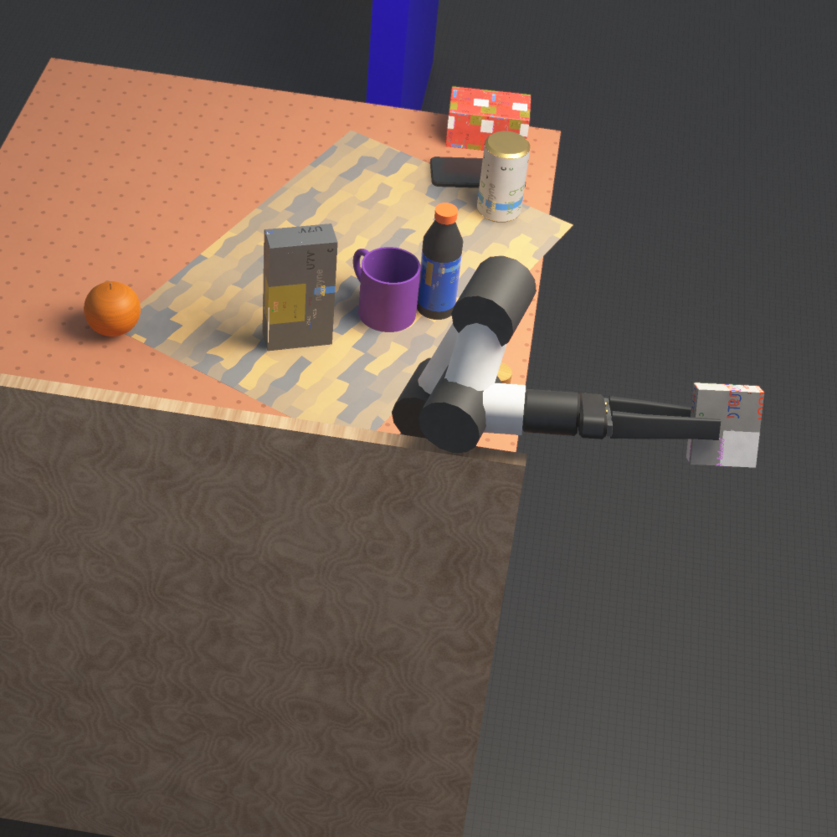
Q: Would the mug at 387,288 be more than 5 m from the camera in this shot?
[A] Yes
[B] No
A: B
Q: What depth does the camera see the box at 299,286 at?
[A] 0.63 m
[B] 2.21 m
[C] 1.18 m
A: B
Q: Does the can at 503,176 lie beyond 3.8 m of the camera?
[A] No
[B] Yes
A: A
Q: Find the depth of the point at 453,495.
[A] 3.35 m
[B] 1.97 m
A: B
